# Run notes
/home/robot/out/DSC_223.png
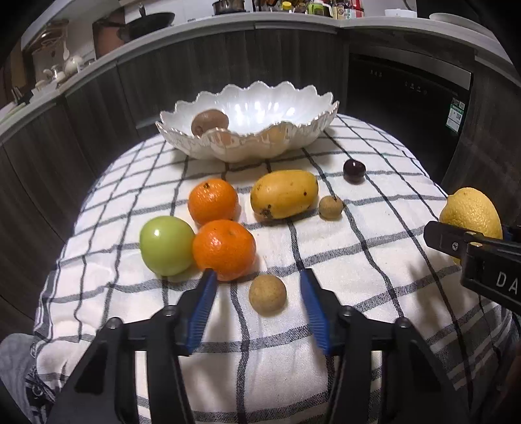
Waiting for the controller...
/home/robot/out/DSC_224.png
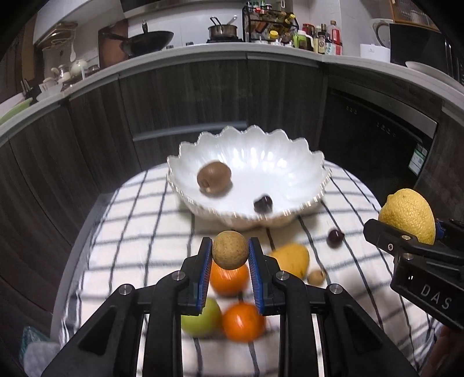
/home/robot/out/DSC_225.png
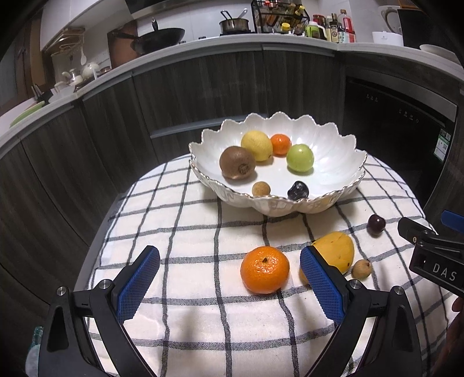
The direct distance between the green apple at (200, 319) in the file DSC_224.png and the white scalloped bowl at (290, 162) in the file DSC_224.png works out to 33.4 centimeters.
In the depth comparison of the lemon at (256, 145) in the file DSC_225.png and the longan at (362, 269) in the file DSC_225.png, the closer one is the longan.
